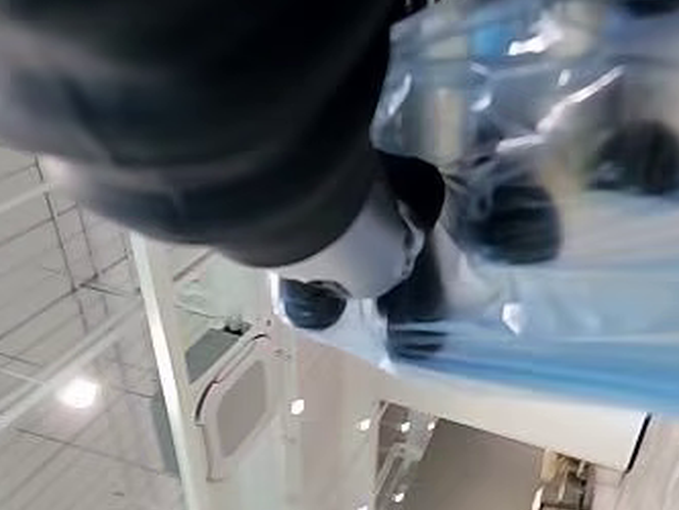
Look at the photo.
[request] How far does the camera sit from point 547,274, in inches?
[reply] 7.0 in
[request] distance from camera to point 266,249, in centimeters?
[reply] 7.4 cm
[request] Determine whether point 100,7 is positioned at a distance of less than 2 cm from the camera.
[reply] no
